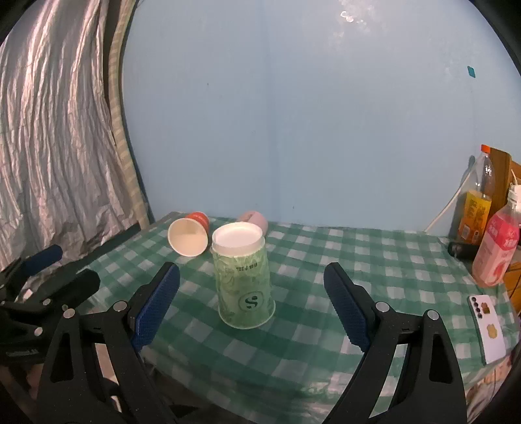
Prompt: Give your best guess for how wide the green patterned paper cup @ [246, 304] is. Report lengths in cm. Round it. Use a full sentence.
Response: The green patterned paper cup @ [246, 304] measures 6 cm across.

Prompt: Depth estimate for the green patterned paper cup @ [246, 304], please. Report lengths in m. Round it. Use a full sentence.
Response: The camera is separated from the green patterned paper cup @ [246, 304] by 0.23 m.

